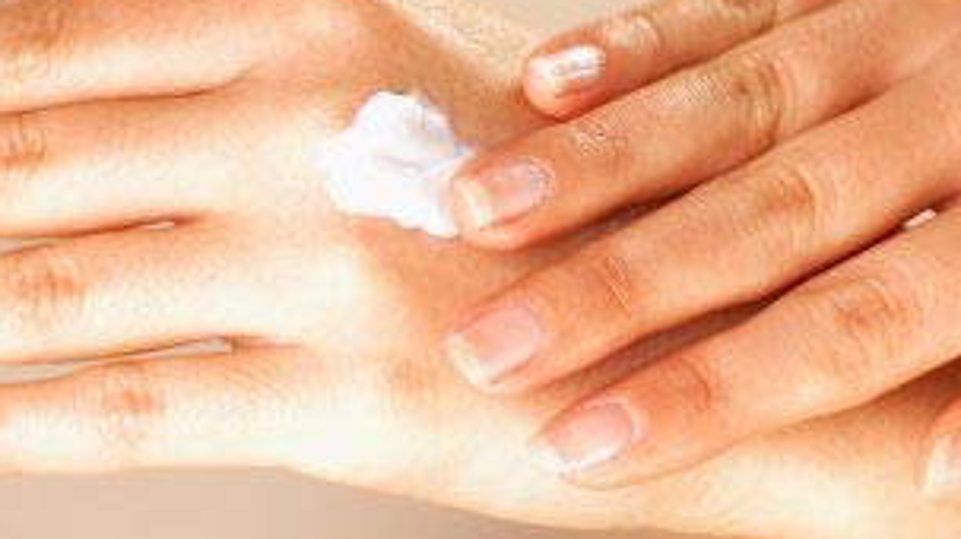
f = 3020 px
Input: Guess how far the white cream blob is from the lens. A rough figure will do. Reply in plain English.
Output: The photo places the white cream blob at a depth of 38 centimeters.
Input: Depth to the spot at (404, 198), please. A rough figure will do. Reply in plain English.
Output: Relative to the camera, the spot at (404, 198) sits at a depth of 38 centimeters.
Input: Depth reading at the spot at (147, 350)? A rough figure will do. Reply in plain English.
Output: The camera sees the spot at (147, 350) at a depth of 39 centimeters.
Input: What distance separates the spot at (892, 302) from the camera? A rough figure will do. Reply in plain English.
Output: The depth of the spot at (892, 302) is 37 centimeters.
Input: How far from the spot at (845, 109) is the white cream blob at (394, 163)? A rough figure will do. Reply in plain English.
Output: The vector from the white cream blob at (394, 163) to the spot at (845, 109) has a length of 6 centimeters.
Input: distance camera the spot at (845, 109)
A rough figure will do. Reply in plain English.
Output: The estimated depth of the spot at (845, 109) from the camera is 39 centimeters.
